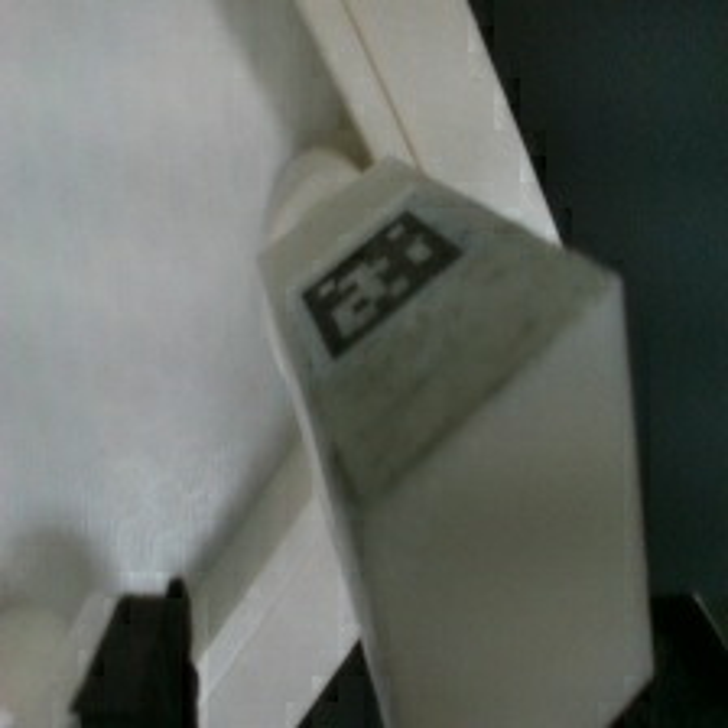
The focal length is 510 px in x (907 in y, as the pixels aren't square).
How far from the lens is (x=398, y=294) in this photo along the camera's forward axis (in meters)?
0.069

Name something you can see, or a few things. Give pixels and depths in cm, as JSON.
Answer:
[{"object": "leg", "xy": [456, 424], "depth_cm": 4.9}, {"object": "panel", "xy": [131, 294], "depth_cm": 13.6}, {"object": "square black-and-white tag", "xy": [375, 287], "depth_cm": 7.3}]

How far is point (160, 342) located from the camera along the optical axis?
0.140 m

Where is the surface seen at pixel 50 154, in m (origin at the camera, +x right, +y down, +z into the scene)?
(-0.079, -0.028, 0.127)

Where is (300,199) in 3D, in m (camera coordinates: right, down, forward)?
(-0.015, -0.020, 0.114)

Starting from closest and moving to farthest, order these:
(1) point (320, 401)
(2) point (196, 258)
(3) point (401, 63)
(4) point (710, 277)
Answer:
(1) point (320, 401) < (3) point (401, 63) < (2) point (196, 258) < (4) point (710, 277)

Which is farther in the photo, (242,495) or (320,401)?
(242,495)

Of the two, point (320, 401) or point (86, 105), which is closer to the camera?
point (320, 401)

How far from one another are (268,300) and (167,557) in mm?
84

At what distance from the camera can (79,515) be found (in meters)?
0.145

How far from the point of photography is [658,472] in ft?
0.587

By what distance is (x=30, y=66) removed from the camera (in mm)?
123

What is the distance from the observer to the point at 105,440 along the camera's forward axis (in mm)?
142

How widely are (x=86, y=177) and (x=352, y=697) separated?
4.68 inches

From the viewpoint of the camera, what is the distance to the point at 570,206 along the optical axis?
15.5cm

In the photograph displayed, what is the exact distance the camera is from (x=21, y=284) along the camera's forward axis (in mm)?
131

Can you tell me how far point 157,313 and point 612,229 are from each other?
0.135 m
